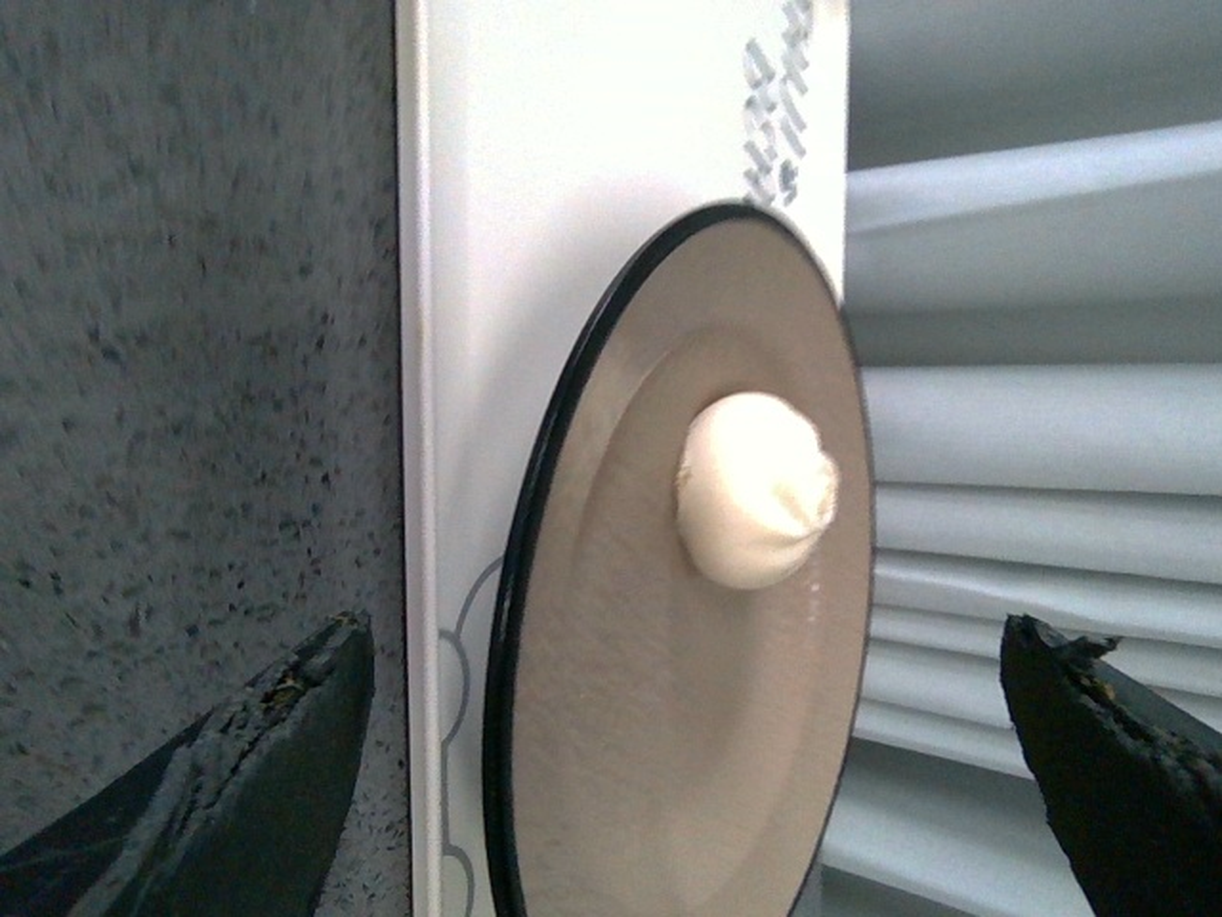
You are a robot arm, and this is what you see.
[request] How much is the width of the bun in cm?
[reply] About 4.7 cm
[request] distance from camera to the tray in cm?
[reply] About 21.4 cm
